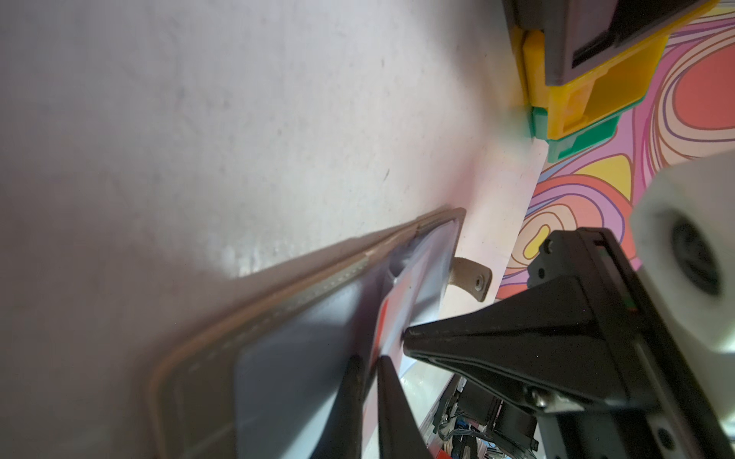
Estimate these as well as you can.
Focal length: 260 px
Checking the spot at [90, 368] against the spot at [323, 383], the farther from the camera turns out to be the spot at [323, 383].
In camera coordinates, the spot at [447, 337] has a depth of 5 inches.
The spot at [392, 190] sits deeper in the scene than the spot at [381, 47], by 1 inch.
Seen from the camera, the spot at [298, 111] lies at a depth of 2 inches.
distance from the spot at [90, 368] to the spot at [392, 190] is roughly 3 inches
